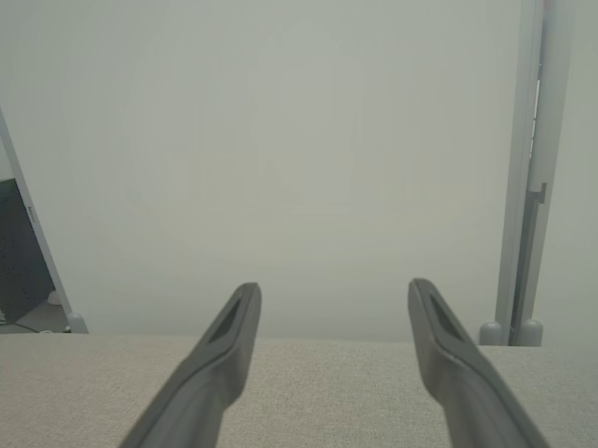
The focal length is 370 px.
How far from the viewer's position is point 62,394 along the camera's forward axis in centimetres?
38.5

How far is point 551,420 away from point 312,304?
0.491 m

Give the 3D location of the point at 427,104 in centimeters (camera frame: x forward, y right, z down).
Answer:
(58.7, 20.3, -18.9)

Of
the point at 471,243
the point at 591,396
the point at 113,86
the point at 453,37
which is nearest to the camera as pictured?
the point at 591,396

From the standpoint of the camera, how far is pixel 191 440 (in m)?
0.063

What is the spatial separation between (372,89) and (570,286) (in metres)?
0.484

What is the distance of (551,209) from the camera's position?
579 millimetres

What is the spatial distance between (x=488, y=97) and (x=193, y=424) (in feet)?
2.065

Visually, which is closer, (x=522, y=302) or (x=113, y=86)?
(x=522, y=302)

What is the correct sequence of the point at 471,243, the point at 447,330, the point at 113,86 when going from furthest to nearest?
the point at 113,86 → the point at 471,243 → the point at 447,330

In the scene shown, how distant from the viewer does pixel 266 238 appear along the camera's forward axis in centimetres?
71.7

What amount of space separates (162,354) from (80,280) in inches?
21.14

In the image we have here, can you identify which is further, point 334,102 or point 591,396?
point 334,102

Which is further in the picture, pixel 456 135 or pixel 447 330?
pixel 456 135

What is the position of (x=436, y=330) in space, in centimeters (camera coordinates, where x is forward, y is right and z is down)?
(8.0, 3.1, 2.4)

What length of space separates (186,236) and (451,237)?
51.0 centimetres

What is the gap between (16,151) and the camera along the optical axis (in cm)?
80.8

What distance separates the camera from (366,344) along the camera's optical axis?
0.444m

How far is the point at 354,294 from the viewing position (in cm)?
70.1

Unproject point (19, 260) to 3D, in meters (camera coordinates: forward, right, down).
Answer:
(1.515, -1.101, 0.148)

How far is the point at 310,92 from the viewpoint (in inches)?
24.75

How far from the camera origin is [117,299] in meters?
0.859

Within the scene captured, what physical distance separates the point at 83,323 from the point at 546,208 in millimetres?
1029
